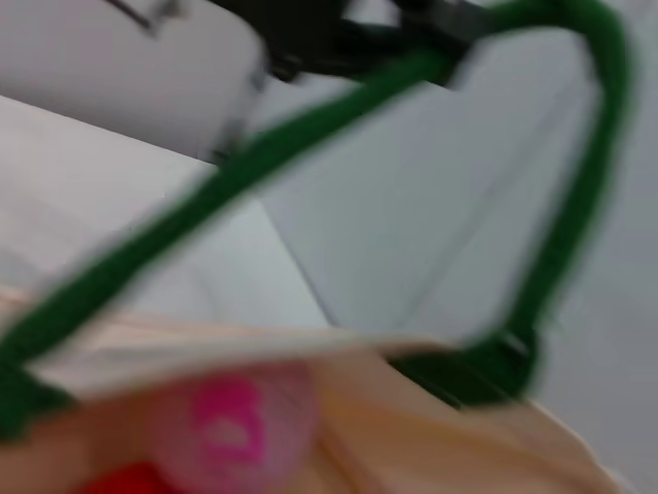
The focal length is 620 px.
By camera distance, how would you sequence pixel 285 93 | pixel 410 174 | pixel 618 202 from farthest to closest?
pixel 285 93 → pixel 410 174 → pixel 618 202

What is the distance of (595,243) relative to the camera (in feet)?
1.207

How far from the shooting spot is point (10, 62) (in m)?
0.618

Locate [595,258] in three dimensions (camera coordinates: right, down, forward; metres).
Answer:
(0.151, 0.006, 0.366)

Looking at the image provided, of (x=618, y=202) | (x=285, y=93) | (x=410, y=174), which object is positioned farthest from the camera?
(x=285, y=93)

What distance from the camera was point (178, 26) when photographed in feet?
2.213

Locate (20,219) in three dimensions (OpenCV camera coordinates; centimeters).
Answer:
(-22.3, -2.0, 44.5)

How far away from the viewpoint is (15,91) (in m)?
0.634

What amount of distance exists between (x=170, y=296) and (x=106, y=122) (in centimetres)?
32.6

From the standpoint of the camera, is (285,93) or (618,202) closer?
(618,202)

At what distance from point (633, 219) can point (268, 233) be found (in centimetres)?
37.5

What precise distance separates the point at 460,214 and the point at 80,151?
35.3cm

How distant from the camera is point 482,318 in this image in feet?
1.392

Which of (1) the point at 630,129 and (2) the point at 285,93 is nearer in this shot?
(1) the point at 630,129

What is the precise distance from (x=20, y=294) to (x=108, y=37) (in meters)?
0.367

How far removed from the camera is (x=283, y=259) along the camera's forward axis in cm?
61.0

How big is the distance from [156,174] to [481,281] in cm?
35.1

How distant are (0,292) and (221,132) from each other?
17.57 inches

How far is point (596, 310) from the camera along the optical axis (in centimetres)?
35.9

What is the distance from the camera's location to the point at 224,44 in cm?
71.1

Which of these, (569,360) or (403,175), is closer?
(569,360)

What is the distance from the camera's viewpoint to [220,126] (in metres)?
0.774

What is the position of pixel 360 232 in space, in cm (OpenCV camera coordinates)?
(2.2, -1.5, 55.5)
